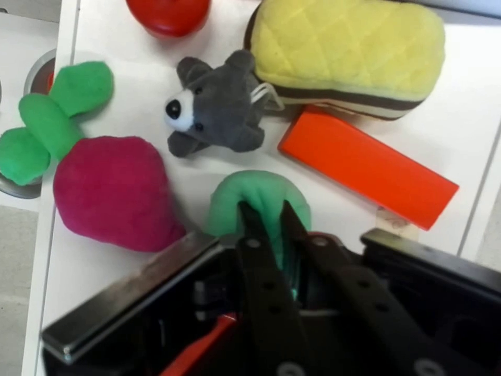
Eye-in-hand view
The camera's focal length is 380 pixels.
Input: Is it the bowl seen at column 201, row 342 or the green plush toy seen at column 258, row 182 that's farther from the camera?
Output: the green plush toy
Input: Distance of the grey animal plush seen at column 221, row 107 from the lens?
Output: 16.7 cm
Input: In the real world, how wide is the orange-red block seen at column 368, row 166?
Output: 2.9 cm
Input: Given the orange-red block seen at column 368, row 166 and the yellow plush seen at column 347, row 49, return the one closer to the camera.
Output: the yellow plush
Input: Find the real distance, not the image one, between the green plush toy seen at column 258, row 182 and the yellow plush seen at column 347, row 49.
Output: 6.9 cm
